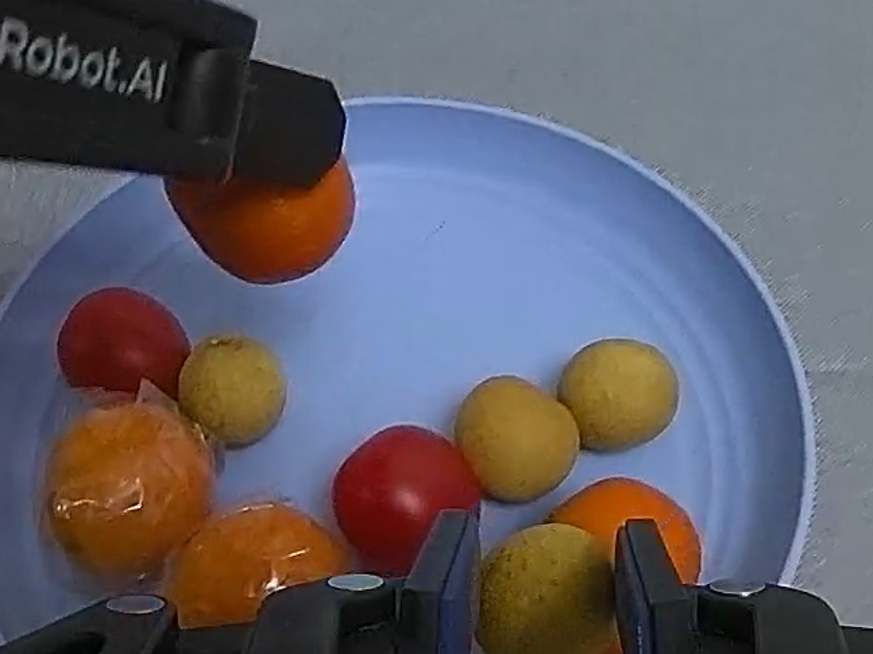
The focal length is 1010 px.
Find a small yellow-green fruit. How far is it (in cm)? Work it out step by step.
Position in the image: (517, 437)
Edge pixels: (469, 464), (566, 407)
Apparent size = √((566 - 469)² + (464 - 407)²) = 113 px
Physical size ≈ 2.5 cm
Depth = focal length · physical size / apparent size = 1010 · 2.5 / 113 = 22.3 cm
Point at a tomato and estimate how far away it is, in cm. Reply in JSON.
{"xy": [120, 340], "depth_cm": 22.7}
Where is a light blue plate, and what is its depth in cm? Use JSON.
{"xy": [509, 243], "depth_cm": 27.8}
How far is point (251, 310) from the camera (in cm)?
25.9
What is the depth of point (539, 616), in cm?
13.7
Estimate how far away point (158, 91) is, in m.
0.107
